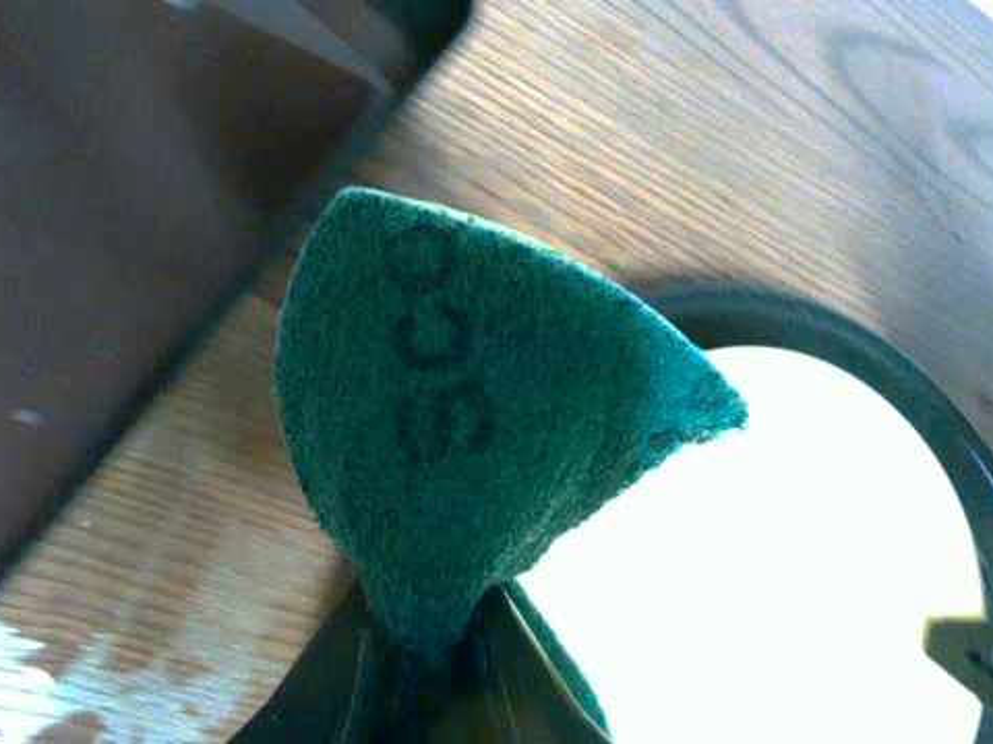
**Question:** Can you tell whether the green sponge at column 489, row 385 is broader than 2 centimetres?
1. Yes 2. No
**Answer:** 1. Yes

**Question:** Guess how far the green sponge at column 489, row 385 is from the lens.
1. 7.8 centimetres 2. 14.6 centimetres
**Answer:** 1. 7.8 centimetres

